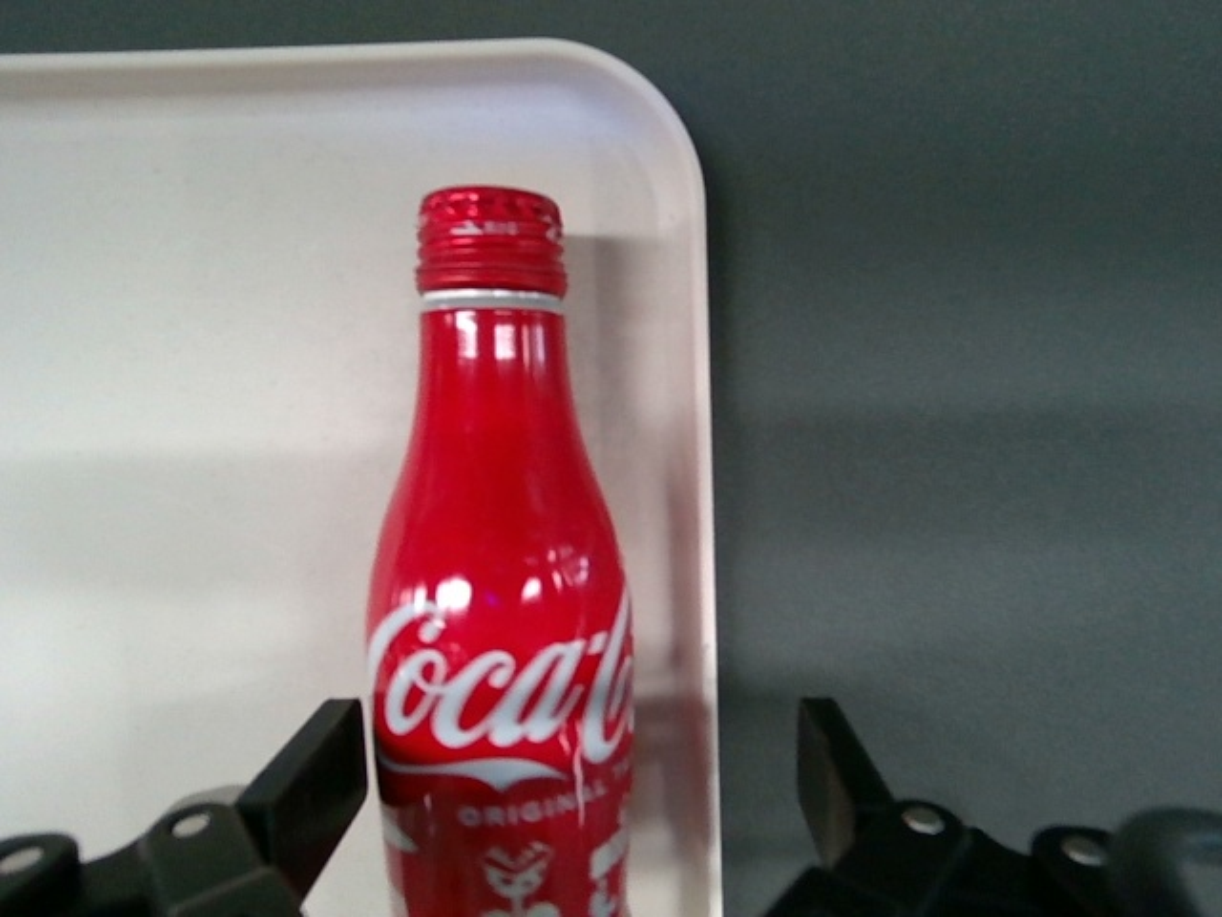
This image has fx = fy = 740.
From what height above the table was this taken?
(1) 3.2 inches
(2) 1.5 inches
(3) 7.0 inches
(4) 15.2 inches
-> (3) 7.0 inches
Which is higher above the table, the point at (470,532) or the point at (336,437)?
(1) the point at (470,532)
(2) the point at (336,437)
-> (1) the point at (470,532)
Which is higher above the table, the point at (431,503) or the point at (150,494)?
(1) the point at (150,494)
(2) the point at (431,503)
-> (2) the point at (431,503)
